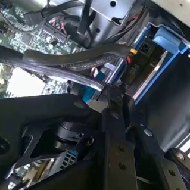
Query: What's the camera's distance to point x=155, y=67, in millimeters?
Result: 158 millimeters
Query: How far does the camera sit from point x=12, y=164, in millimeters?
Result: 68 millimeters
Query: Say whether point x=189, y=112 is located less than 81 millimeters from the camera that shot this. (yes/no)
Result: No
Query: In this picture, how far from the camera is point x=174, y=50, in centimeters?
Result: 14.1 centimeters
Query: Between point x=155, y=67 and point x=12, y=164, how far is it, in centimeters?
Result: 11.7 centimeters
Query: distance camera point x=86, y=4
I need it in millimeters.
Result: 196 millimeters
